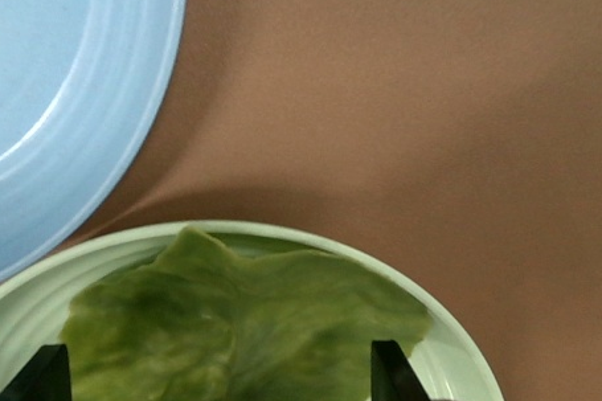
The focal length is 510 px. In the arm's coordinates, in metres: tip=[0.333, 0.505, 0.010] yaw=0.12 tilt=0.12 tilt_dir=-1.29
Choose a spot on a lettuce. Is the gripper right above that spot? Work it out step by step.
Lettuce: pixel (240, 352)
Going straight down, the gripper lands at: (222, 341)
Offset right in the image ≈ 0.005 m
Offset up in the image ≈ -0.005 m
Image right, in the arm's axes = (cos(yaw), sin(yaw)) = (cos(0.12), sin(0.12)) = (0.993, 0.120)
Image up, in the arm's axes = (-sin(yaw), cos(yaw)) = (-0.120, 0.993)
Move = offset right · image right + offset up · image up = 0.005 · (0.993, 0.120) + (-0.005) · (-0.120, 0.993) = (0.006, -0.004) m
Target = tip + move = (0.333, 0.505) + (0.006, -0.004) = (0.339, 0.501) m
Distance to move = √(0.006² + (-0.004)²) = 0.007 m
Lined up (within 0.02 m)? 0.007 < 0.02, so yes
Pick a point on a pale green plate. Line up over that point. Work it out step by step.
Pale green plate: pixel (451, 326)
Going straight down, the gripper lands at: (222, 341)
Offset right in the image ≈ 0.069 m
Offset up in the image ≈ 0.013 m
Image right, in the arm's axes = (cos(yaw), sin(yaw)) = (cos(0.12), sin(0.12)) = (0.993, 0.120)
Image up, in the arm's axes = (-sin(yaw), cos(yaw)) = (-0.120, 0.993)
Move = offset right · image right + offset up · image up = 0.069 · (0.993, 0.120) + 0.013 · (-0.120, 0.993) = (0.067, 0.021) m
Target = tip + move = (0.333, 0.505) + (0.067, 0.021) = (0.400, 0.526) m
Distance to move = √(0.067² + 0.021²) = 0.070 m
Lined up before moving (within 0.02 m)? 0.070 ≥ 0.02, so no
